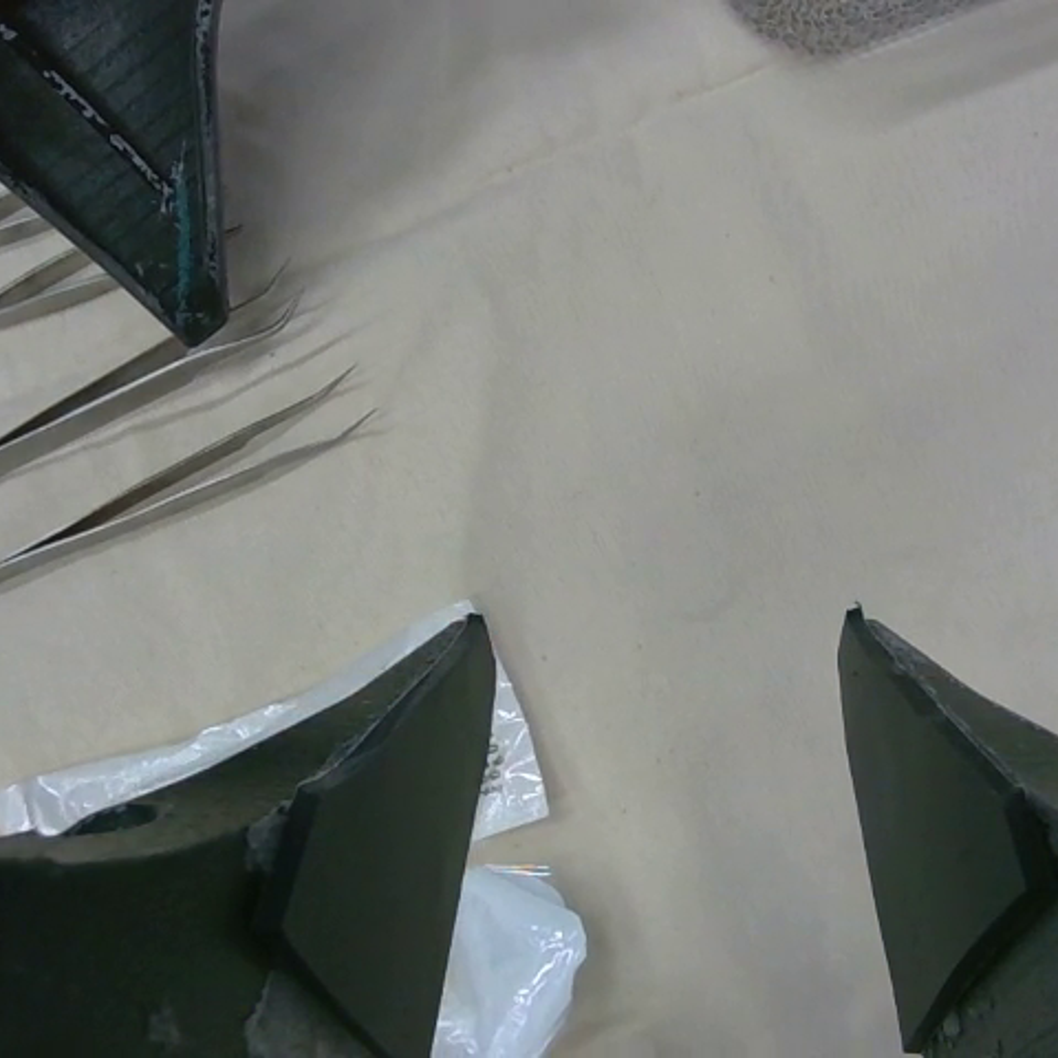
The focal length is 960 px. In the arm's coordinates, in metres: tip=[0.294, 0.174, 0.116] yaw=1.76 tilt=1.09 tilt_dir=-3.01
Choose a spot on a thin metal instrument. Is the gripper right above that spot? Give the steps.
Thin metal instrument: pixel (144, 505)
Where the gripper would land: (629, 675)
Offset right in the picture ~ -0.128 m
Offset up in the picture ~ 0.044 m
Picture right, in the arm's axes = (cos(yaw), sin(yaw)) = (cos(1.76), sin(1.76)) = (-0.188, 0.982)
Picture up, in the arm's axes = (-sin(yaw), cos(yaw)) = (-0.982, -0.188)
Move = offset right * picture right + offset up * picture up = -0.128 * (-0.188, 0.982) + 0.044 * (-0.982, -0.188) = (-0.019, -0.134) m
Target = tip + move = (0.294, 0.174) + (-0.019, -0.134) = (0.275, 0.040) m
Length of the move = sqrt((-0.019)**2 + (-0.134)**2) = 0.135 m
Lined up (within 0.02 m)? 0.135 >= 0.02, so no
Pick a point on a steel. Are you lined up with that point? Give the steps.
Steel: pixel (168, 364)
Where the gripper would land: (629, 675)
Offset right in the picture ~ -0.126 m
Offset up in the picture ~ 0.082 m
Picture right, in the arm's axes = (cos(yaw), sin(yaw)) = (cos(1.76), sin(1.76)) = (-0.188, 0.982)
Picture up, in the arm's axes = (-sin(yaw), cos(yaw)) = (-0.982, -0.188)
Move = offset right * picture right + offset up * picture up = -0.126 * (-0.188, 0.982) + 0.082 * (-0.982, -0.188) = (-0.057, -0.139) m
Target = tip + move = (0.294, 0.174) + (-0.057, -0.139) = (0.237, 0.035) m
Length of the move = sqrt((-0.057)**2 + (-0.139)**2) = 0.150 m
Lined up (within 0.02 m)? 0.150 >= 0.02, so no
